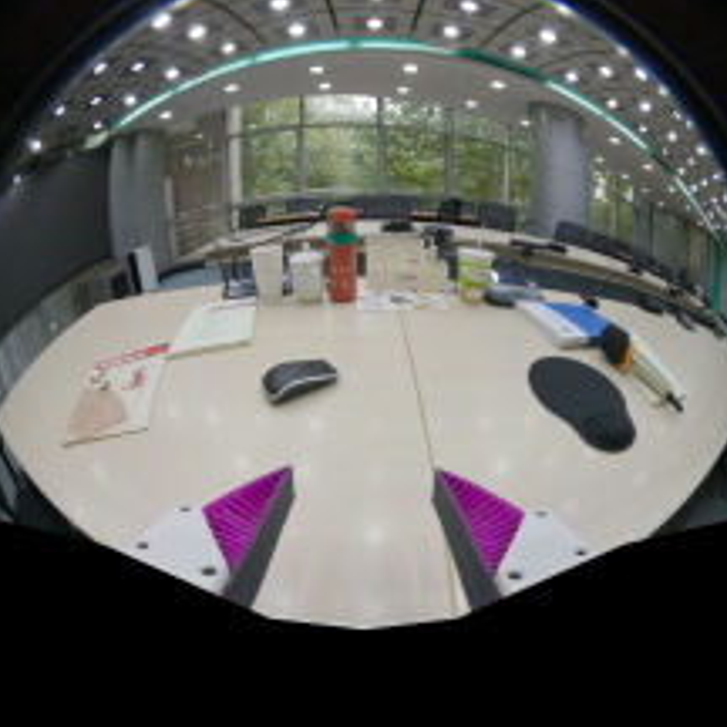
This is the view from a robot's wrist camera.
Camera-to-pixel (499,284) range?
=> 708 millimeters
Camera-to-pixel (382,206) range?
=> 2606 millimeters
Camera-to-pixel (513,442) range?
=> 316 millimeters
